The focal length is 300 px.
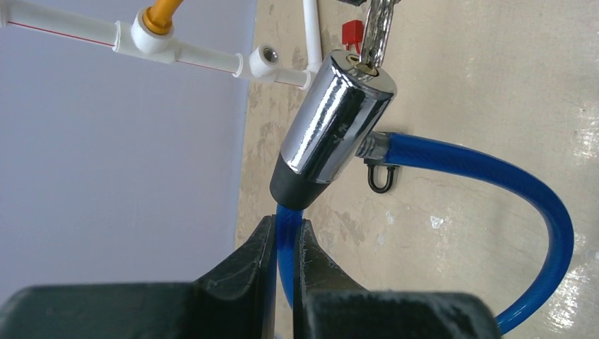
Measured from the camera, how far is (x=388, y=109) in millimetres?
440

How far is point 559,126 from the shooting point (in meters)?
0.292

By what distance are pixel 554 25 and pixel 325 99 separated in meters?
0.333

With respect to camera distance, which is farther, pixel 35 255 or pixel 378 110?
pixel 35 255

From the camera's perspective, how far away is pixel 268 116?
69.2 centimetres

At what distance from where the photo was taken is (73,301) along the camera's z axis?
32 millimetres

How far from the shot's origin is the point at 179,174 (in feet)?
2.379

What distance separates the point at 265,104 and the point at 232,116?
0.415 feet

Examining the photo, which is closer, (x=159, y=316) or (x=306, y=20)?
(x=159, y=316)

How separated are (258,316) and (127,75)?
2.317 feet

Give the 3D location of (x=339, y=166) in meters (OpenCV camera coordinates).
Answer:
(0.013, -0.002, 0.112)

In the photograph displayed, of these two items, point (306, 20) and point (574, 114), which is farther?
point (306, 20)

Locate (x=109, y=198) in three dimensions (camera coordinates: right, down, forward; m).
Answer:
(-0.416, 0.057, 0.641)

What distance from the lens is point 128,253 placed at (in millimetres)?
684

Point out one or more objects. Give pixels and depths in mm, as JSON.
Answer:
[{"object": "key", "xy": [373, 39], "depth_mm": 97}]

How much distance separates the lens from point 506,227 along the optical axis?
0.326 metres

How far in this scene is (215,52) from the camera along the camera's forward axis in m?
0.402

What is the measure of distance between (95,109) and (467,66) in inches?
25.87
